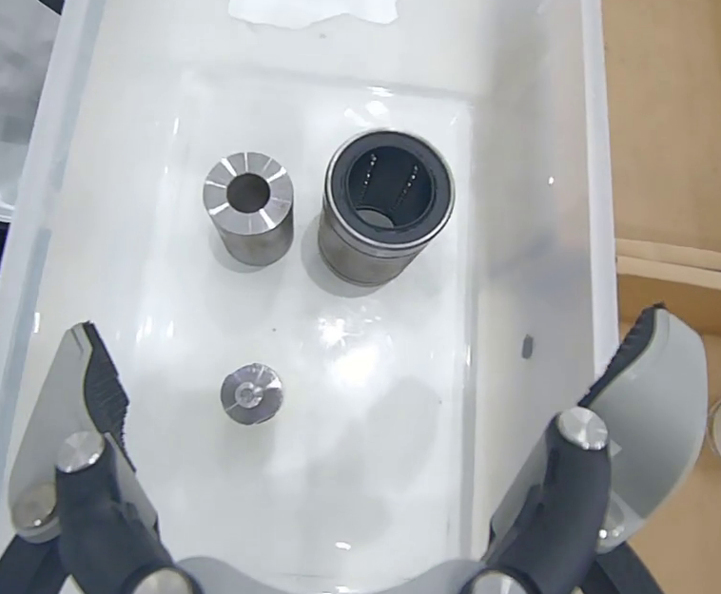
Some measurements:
In this image, the depth of the spot at (32, 239) is roughly 13.4 cm.
In this image, the depth of the spot at (617, 109) is roughly 27.9 cm.
In this image, the depth of the spot at (451, 5) is roughly 20.7 cm.
In this image, the depth of the spot at (172, 32) is roughly 23.3 cm.
In this image, the depth of the spot at (526, 394) is roughly 19.0 cm.
In this image, the depth of the spot at (711, 437) is roughly 24.4 cm.
Looking through the camera, the spot at (630, 501) is about 8.6 cm away.
